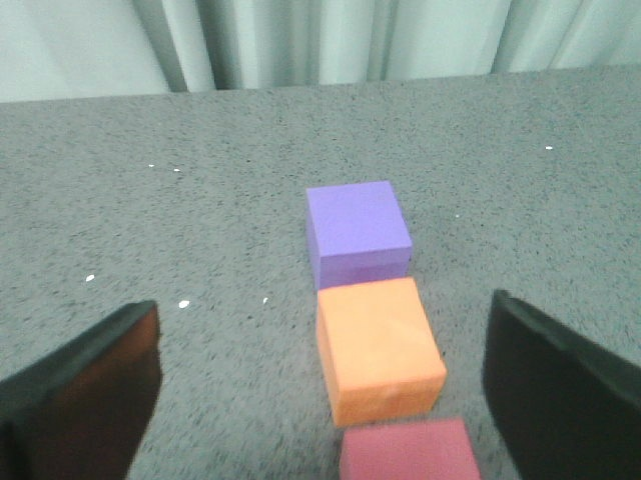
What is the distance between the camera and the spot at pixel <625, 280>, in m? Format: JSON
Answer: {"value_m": 0.37}
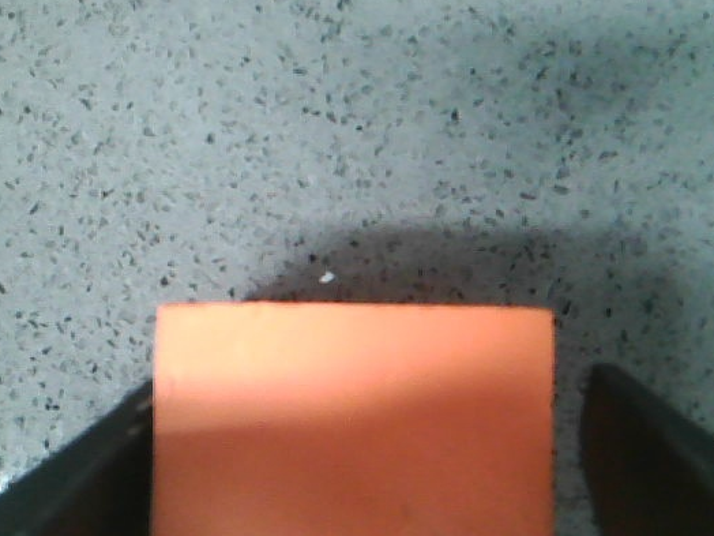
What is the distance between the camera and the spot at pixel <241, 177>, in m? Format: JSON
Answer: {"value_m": 0.17}
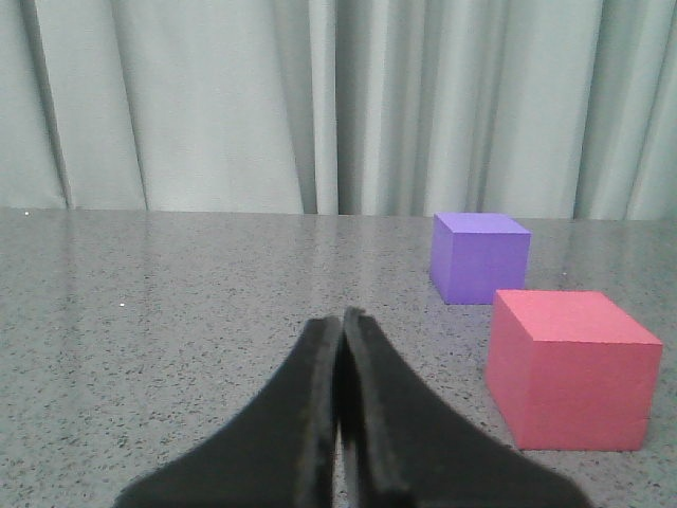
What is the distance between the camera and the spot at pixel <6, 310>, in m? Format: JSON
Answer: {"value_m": 0.38}
